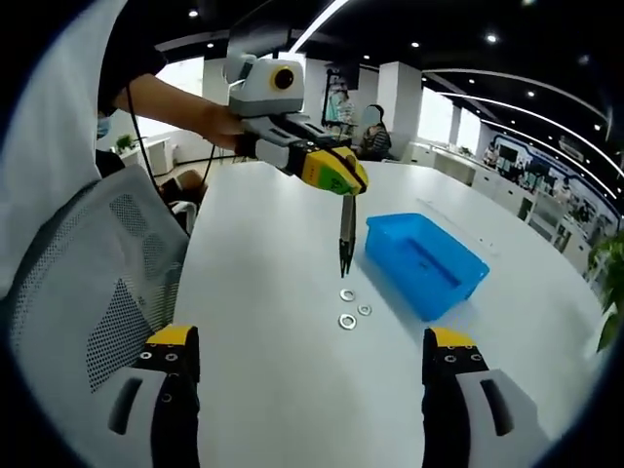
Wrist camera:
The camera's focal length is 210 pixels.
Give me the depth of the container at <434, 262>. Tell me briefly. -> Roughly 28.7 cm from the viewpoint.
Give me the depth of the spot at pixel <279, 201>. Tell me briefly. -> Roughly 44.3 cm from the viewpoint.
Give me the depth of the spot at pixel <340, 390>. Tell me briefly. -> Roughly 13.8 cm from the viewpoint.
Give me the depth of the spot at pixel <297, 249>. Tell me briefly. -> Roughly 30.3 cm from the viewpoint.
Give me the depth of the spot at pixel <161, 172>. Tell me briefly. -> Roughly 313.1 cm from the viewpoint.
